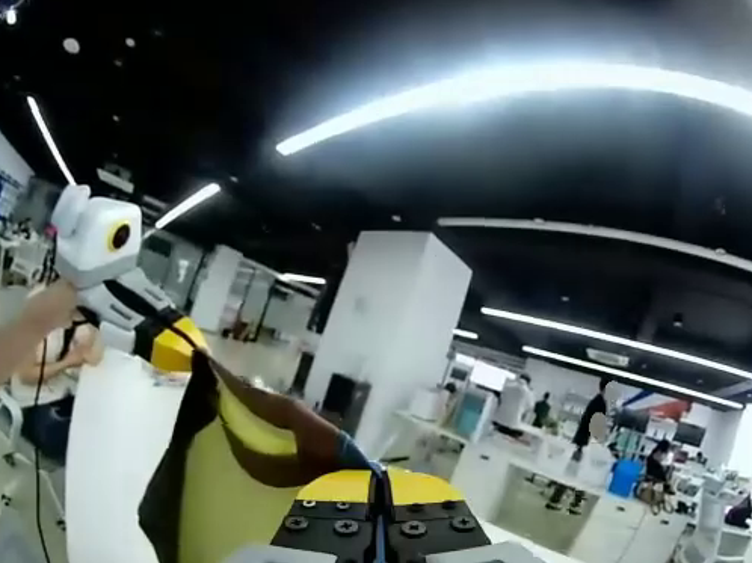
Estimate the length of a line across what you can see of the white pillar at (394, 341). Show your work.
Real size ≈ 142.8 cm
Endpoints: (329, 318), (446, 360)
Size in the image = sqrt((446 - 329)^2 + (360 - 318)^2) = 124 px
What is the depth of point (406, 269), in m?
3.22
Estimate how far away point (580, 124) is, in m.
1.48
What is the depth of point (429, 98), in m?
1.44
